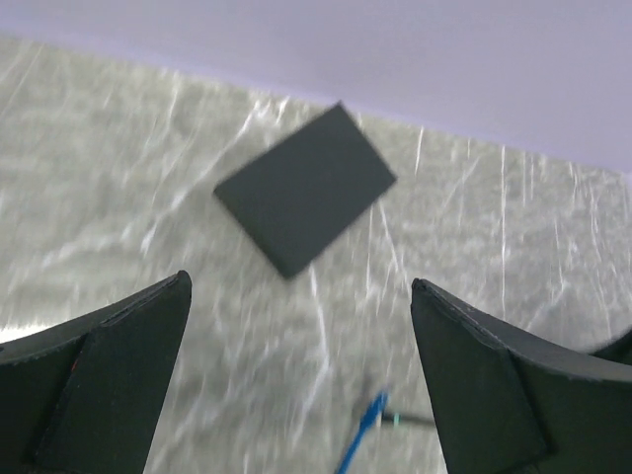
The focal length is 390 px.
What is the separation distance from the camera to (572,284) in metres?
0.537

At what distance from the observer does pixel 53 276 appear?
26.2 cm

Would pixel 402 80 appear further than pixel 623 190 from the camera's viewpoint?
No

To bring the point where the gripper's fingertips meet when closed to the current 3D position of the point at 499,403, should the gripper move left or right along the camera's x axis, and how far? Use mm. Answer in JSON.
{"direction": "right", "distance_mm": 44}

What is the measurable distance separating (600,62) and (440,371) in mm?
418

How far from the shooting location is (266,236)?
0.314m

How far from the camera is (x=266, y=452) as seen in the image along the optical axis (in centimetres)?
29.9

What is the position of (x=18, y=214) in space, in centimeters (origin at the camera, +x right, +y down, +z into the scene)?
(-20.3, -1.7, 26.1)

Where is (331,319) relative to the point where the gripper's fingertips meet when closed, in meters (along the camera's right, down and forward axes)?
(0.021, 0.055, 0.203)

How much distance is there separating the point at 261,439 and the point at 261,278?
12.7cm

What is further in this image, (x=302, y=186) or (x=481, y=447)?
(x=302, y=186)

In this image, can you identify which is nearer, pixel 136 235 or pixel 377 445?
pixel 136 235

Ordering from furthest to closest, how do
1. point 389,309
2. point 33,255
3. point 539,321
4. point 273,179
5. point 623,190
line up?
point 623,190
point 539,321
point 389,309
point 273,179
point 33,255

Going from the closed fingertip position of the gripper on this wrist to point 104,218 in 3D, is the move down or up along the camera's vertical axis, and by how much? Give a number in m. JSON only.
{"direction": "up", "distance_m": 0.033}

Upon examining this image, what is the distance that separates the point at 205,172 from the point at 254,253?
0.264ft

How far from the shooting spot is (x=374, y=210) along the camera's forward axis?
405 millimetres

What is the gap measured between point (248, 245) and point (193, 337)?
8.7cm

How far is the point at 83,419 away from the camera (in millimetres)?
82

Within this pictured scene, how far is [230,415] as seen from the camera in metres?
0.294

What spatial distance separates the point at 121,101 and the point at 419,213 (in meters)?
0.311

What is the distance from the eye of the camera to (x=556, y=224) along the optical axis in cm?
55.3

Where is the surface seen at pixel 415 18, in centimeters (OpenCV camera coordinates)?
(8.1, -17.8, 30.9)

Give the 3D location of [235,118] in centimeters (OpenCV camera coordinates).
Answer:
(-7.3, -11.2, 35.5)

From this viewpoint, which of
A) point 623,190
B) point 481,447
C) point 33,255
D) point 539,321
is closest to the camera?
point 481,447

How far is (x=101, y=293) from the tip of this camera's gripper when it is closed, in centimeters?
19.3

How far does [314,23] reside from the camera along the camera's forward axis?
0.307m

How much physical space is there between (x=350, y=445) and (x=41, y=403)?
12.15 inches
